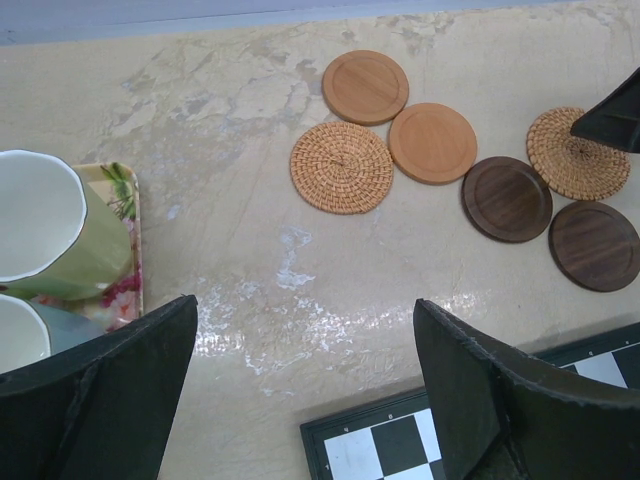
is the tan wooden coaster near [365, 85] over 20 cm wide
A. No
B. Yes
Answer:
A. No
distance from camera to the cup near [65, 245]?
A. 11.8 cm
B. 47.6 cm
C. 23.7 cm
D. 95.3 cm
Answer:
C. 23.7 cm
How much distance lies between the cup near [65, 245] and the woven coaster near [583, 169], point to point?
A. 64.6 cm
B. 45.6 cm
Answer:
B. 45.6 cm
